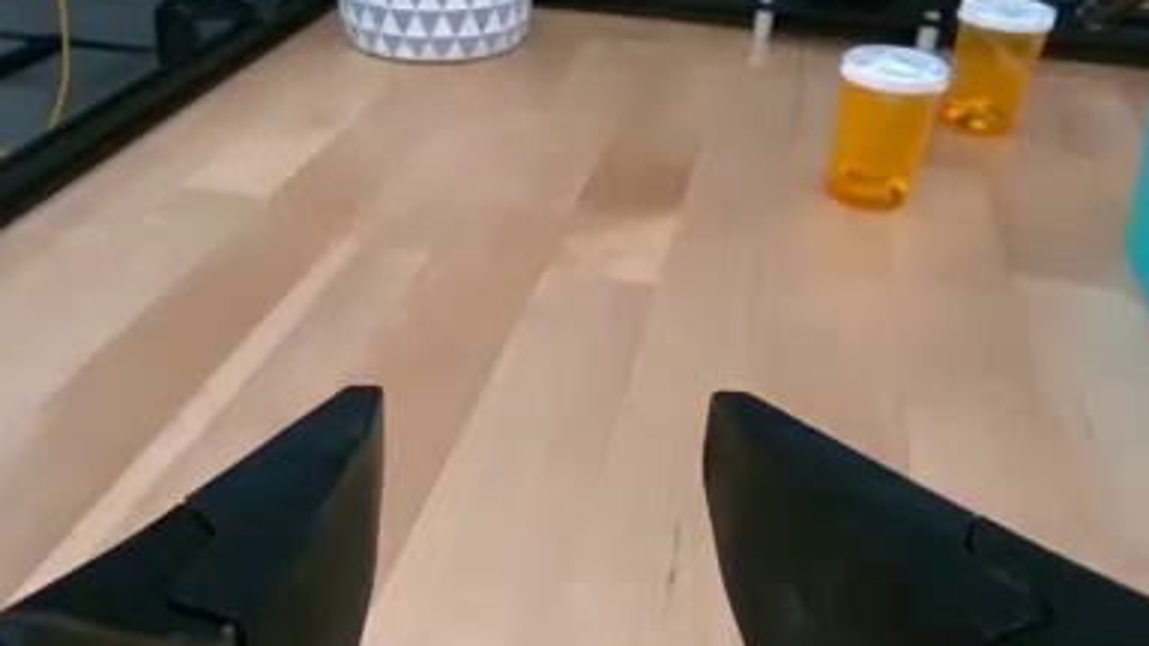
How wide is the amber bottle at (x=884, y=124) where the fingers would close on it? Reply in plain English.
4.2 centimeters
The amber bottle at (x=884, y=124) — real length? Reply in plain English.
7.5 centimeters or so.
Along the viewing direction, how far away is the amber bottle at (x=884, y=124)? Reply in plain English.
43.9 centimeters from the camera.
